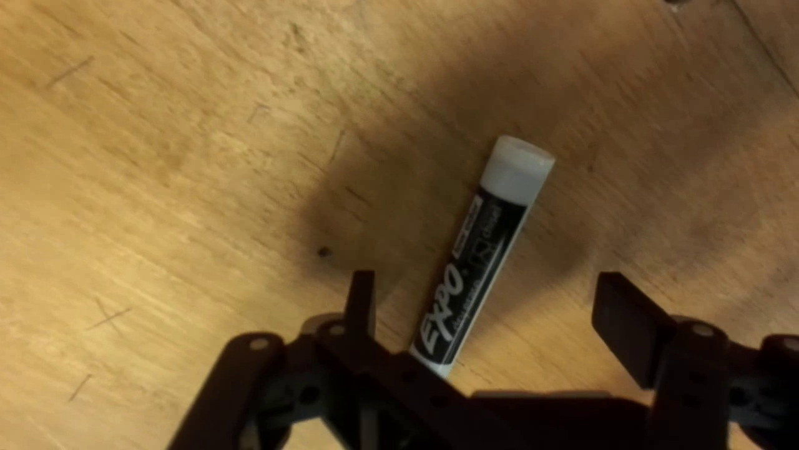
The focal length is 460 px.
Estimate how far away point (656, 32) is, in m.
0.130
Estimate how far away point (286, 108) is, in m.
0.137
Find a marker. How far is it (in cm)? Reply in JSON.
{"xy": [520, 164], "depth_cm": 12.7}
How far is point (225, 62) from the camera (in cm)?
13.1
